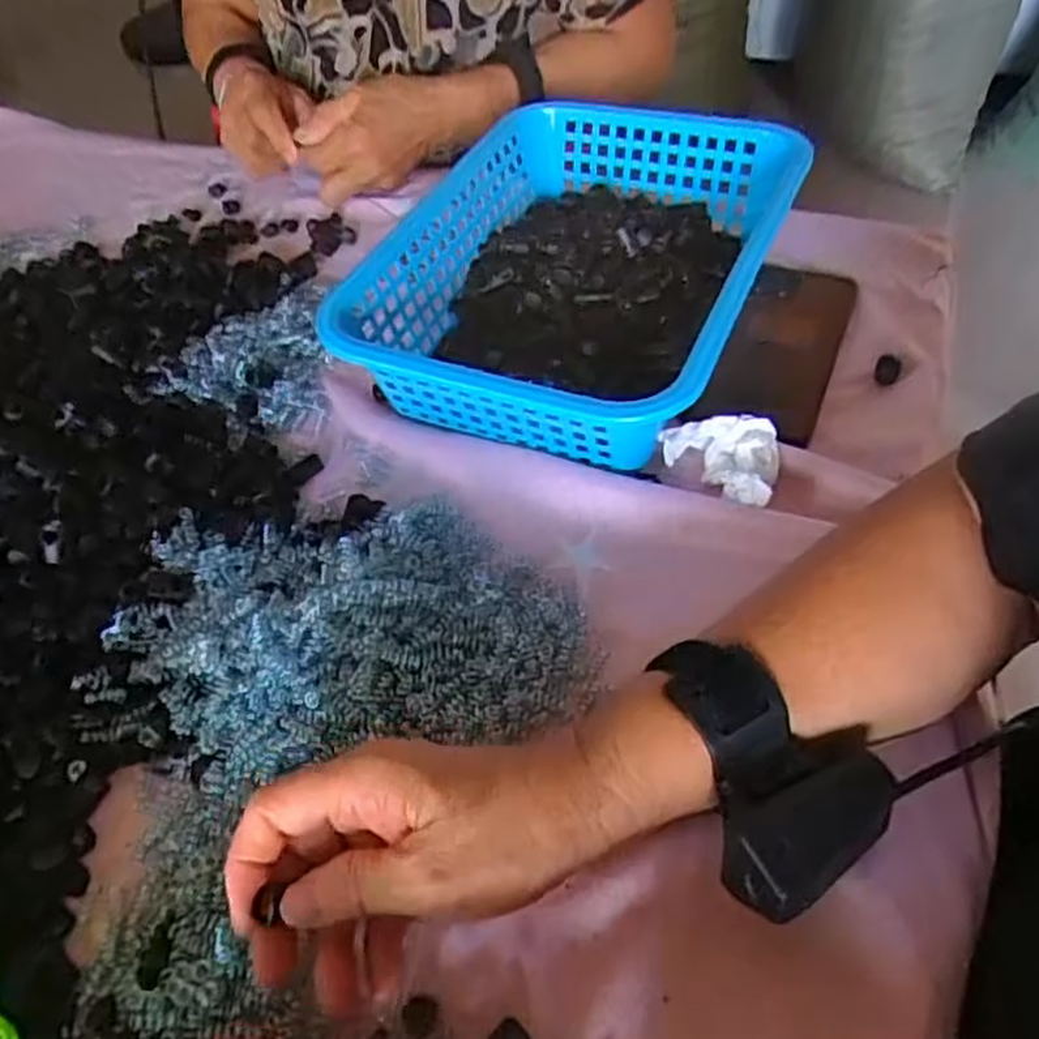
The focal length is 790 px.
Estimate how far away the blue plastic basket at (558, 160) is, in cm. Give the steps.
Edges: (631, 108), (473, 437)
Actual size ≈ 23.1 cm
Size in pixels = sqrt((631 - 473)^2 + (437 - 108)^2) = 365 px
Depth = focal length * actual size / size in pixels = 790 * 23.1 / 365 = 50.0 cm
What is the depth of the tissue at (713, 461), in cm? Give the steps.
Edges: (661, 461), (780, 461)
Actual size ≈ 6.4 cm
Size in pixels = 780 - 661 = 119 px
Depth = focal length * actual size / size in pixels = 790 * 6.4 / 119 = 42.5 cm
